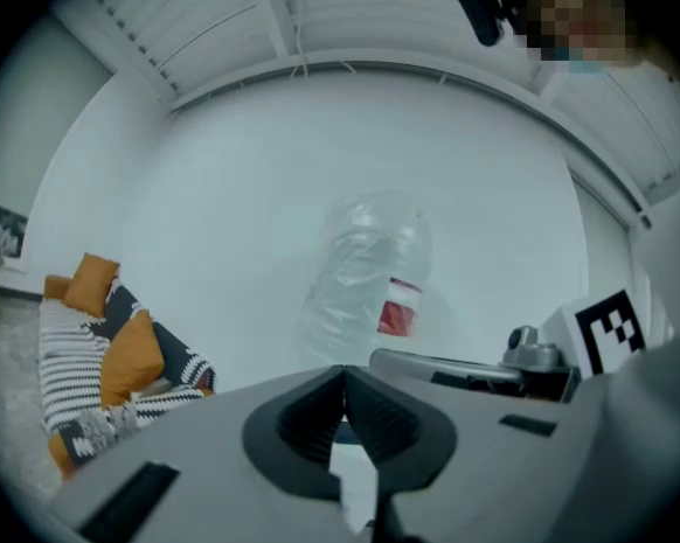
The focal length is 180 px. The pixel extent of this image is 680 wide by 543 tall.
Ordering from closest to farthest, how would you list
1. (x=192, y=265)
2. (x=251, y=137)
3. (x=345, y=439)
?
(x=345, y=439) < (x=192, y=265) < (x=251, y=137)

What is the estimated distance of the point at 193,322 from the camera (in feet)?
2.220

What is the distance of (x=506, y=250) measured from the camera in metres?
0.534

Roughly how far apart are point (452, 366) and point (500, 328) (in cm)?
65.7

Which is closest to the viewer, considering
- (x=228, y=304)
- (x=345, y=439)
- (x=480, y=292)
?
(x=345, y=439)

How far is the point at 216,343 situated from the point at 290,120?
1.246 metres

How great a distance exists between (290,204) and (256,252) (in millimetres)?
244

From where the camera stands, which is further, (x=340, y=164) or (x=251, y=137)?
(x=251, y=137)

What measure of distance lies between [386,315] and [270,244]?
1.849 ft

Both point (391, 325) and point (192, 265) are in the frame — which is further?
point (192, 265)

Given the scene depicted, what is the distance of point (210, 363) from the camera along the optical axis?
62.0 centimetres

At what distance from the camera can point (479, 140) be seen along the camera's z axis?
2.149ft

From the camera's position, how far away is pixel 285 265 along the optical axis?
65.5 cm

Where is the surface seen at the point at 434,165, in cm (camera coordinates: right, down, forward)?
(40.7, -47.3, 65.5)

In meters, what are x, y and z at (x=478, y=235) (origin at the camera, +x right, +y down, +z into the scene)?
(0.529, -0.146, 0.565)

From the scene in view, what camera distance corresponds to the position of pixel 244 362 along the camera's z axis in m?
0.601

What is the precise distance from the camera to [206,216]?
0.790 m

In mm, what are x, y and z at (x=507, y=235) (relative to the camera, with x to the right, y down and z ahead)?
(678, -157, 544)

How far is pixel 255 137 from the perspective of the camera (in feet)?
2.861

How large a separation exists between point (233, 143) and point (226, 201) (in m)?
0.494

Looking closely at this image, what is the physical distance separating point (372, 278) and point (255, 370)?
60.5 centimetres

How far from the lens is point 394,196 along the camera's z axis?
0.333 meters

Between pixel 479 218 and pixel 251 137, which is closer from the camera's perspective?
pixel 479 218
